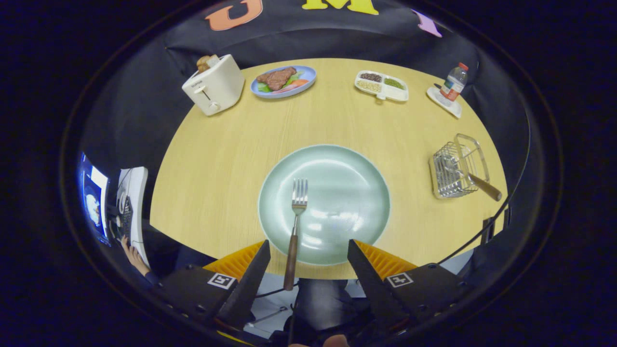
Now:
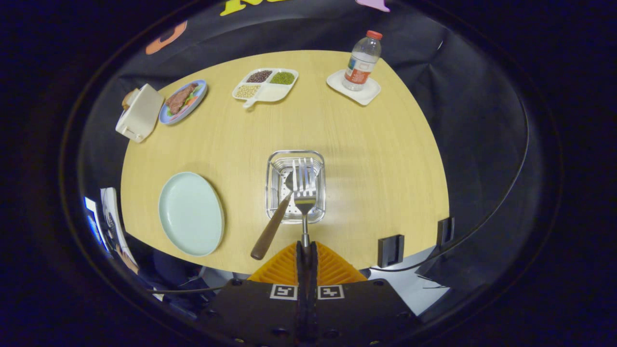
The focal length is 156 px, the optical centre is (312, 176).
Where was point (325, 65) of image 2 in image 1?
[414, 80]
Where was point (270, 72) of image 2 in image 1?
[379, 76]
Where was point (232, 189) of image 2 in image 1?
[386, 172]
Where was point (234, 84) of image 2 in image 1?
[343, 78]
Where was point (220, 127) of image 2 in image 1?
[352, 111]
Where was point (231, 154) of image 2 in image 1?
[376, 138]
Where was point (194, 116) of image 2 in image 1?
[307, 96]
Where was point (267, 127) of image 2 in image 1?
[403, 121]
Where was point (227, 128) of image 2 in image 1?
[362, 114]
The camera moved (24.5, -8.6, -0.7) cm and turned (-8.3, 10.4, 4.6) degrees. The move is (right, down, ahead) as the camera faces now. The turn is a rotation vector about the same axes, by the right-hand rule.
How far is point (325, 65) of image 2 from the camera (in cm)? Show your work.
Same point in image 1: (414, 80)
Lens distortion: too large to triangulate
Estimated depth ≈ 36.8 cm
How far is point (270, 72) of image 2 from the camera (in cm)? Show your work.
Same point in image 1: (379, 76)
Lens distortion: too large to triangulate
Estimated depth ≈ 34.5 cm
